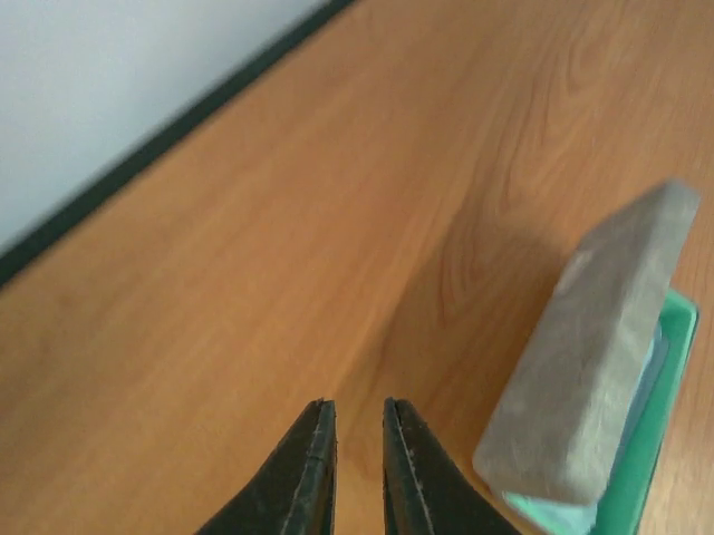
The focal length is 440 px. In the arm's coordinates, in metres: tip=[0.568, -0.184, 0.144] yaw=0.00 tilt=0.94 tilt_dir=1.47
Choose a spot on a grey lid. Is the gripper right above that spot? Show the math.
Grey lid: at (549, 443)
Where the gripper would land: (326, 469)
Error right in the image ≈ 0.074 m
Error up in the image ≈ 0.004 m
Image right, in the arm's axes = (cos(yaw), sin(yaw)) = (cos(0.00), sin(0.00)) = (1.000, 0.000)
Image up, in the arm's axes = (-sin(yaw), cos(yaw)) = (0.000, 1.000)
Move = error right * image right + error up * image up = 0.074 * (1.000, 0.000) + 0.004 * (0.000, 1.000) = (0.074, 0.004) m
New position = tip + move = (0.568, -0.184) + (0.074, 0.004) = (0.642, -0.180) m
Length of the move = sqrt(0.074^2 + 0.004^2) = 0.074 m
Lined up (within 0.02 m)? 0.074 >= 0.02, so no
